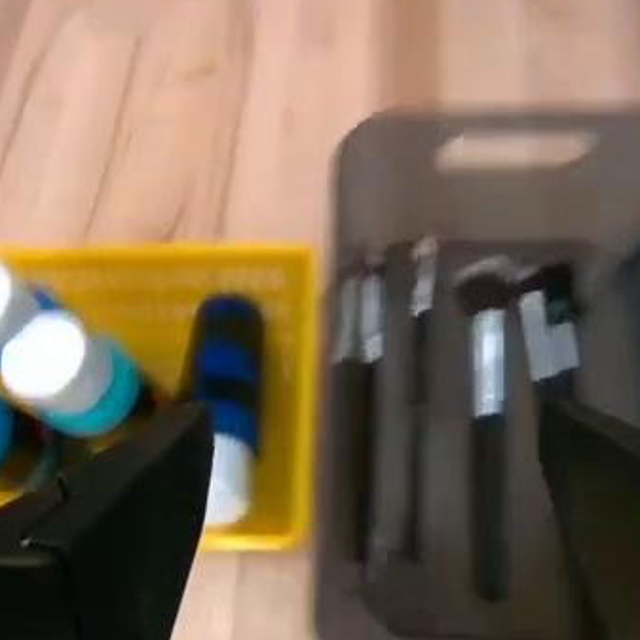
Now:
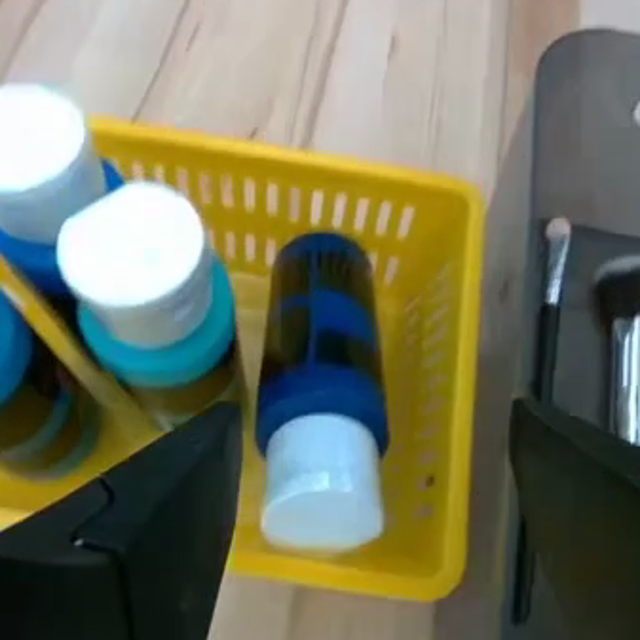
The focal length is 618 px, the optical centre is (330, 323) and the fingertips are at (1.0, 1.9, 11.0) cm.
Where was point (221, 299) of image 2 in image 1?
[118, 371]
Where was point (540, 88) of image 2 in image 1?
[342, 168]
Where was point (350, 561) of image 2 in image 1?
[231, 530]
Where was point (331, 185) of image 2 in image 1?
[216, 263]
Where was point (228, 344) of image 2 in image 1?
[137, 397]
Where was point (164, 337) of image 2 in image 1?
[82, 405]
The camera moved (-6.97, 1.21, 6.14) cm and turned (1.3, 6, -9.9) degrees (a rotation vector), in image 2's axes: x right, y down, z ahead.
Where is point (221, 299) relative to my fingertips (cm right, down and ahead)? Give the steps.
Match in image 1: (118, 371)
Lens distortion: small
With the camera's turn undone = (118, 371) rotated by (-1.3, -6, 9.9) degrees = (36, 343)
Disparity in x = 36 - 221 = -185 px
Pixels from centre = 36 - 330 = -294 px
Depth = (focal length * move right - pixels from centre * move ahead) / disparity = (618 * (-6.97) - (-294) * 6.14) / (-185) = (-4307.46 - (-1805.16)) / (-185) = -2502.3 / (-185) = 13.5 cm
Right of the camera = (x - centre x) * depth / focal length = (221 - 330) * 13.5 / 618 = -2.4 cm
Down from the camera = (y - centre y) * depth / focal length = (299 - 323) * 13.5 / 618 = -0.5 cm
Offset = (right, down, depth) - fingertips = (-2.4, -0.5, 13.5) - (1.0, 1.9, 11.0) = (-3.4, -2.4, 2.5) cm
Between the fingers? no
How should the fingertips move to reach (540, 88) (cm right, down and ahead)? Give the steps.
Match in image 1: (342, 168)
Lens distortion: small
With the camera's turn undone = (342, 168) rotated by (-1.3, -6, 9.9) degrees = (303, 181)
Disparity in x = 303 - 540 = -237 px
Pixels from centre = 303 - 330 = -27 px
Depth = (focal length * move right - pixels from centre * move ahead) / disparity = (618 * (-6.97) - (-27) * 6.14) / (-237) = (-4307.46 - (-165.78)) / (-237) = -4141.68 / (-237) = 17.5 cm
Right of the camera = (x - centre x) * depth / focal length = (540 - 330) * 17.5 / 618 = 5.9 cm
Down from the camera = (y - centre y) * depth / focal length = (88 - 323) * 17.5 / 618 = -6.7 cm
Offset = (right, down, depth) - fingertips = (5.9, -6.7, 17.5) - (1.0, 1.9, 11.0) = (4.9, -8.6, 6.5) cm
Between the fingers? no
